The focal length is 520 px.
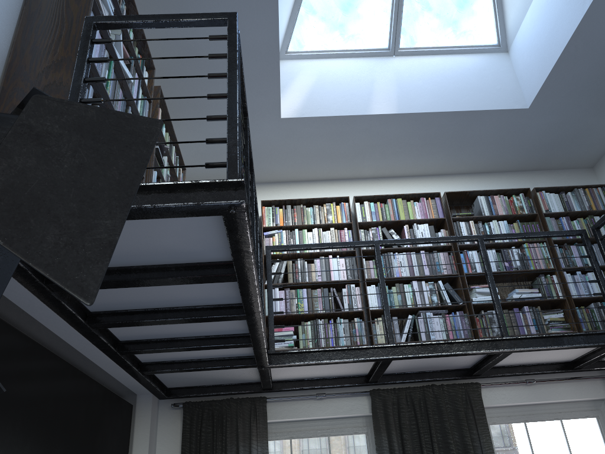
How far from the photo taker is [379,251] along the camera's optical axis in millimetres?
4078

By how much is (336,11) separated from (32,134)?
468 centimetres

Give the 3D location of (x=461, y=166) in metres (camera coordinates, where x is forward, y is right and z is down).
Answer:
(5.45, 1.65, -0.41)

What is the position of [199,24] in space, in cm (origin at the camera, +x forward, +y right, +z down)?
(215, -42, -74)

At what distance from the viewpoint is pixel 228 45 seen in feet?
6.75

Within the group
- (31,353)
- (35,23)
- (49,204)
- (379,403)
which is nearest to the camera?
(49,204)

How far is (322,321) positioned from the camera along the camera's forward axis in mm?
4482

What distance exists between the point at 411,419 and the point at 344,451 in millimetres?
621

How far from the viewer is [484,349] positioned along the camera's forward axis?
3.72 metres

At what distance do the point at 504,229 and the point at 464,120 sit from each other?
1.11 m

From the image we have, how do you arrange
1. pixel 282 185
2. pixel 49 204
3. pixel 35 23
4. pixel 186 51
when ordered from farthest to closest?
1. pixel 282 185
2. pixel 186 51
3. pixel 35 23
4. pixel 49 204

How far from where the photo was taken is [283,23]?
466 cm

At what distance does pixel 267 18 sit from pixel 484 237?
2356mm

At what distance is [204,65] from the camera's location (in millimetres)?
3988

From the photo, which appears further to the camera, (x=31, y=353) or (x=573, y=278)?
(x=573, y=278)

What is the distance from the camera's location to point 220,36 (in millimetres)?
2098

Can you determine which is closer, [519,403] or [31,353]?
[31,353]

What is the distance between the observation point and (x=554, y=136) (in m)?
5.10

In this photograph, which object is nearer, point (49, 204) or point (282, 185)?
point (49, 204)

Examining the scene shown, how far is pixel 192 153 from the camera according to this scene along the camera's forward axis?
494cm

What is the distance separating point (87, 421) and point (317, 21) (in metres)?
3.70

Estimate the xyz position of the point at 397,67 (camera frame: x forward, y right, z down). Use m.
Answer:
(4.92, 0.89, -1.30)

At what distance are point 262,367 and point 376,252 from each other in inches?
48.1
